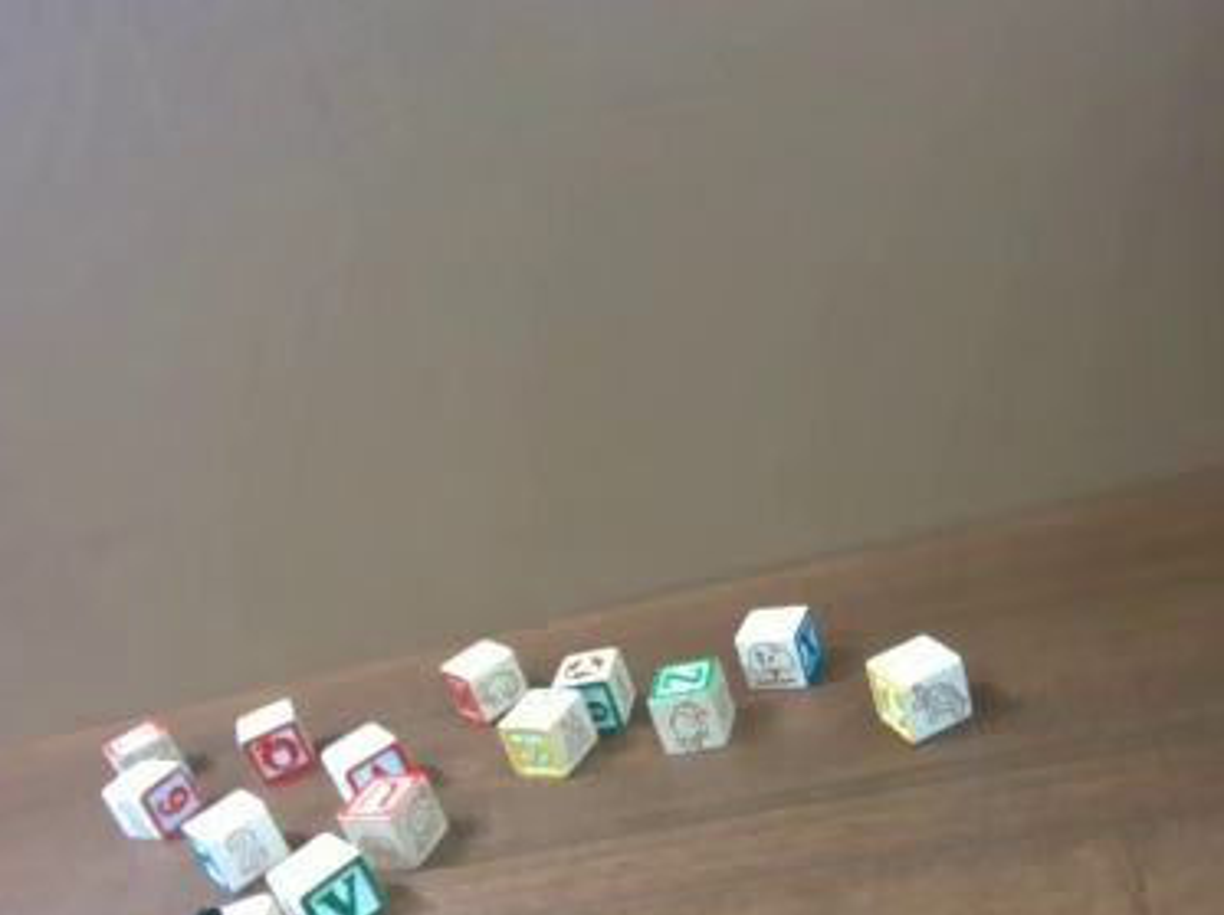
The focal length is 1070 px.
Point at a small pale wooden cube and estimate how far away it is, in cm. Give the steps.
Position in the image: (237, 837)
Edge pixels: (213, 803), (259, 876)
Span in pixels = sqrt((259 - 213)**2 + (876 - 803)**2) = 86 px
True span ~ 3.9 cm
Distance from the camera = focal length * true span / span in pixels = 1070 * 3.9 / 86 = 48.5 cm
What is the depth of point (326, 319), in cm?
58.5
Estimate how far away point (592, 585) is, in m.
0.656
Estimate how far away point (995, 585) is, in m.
0.550
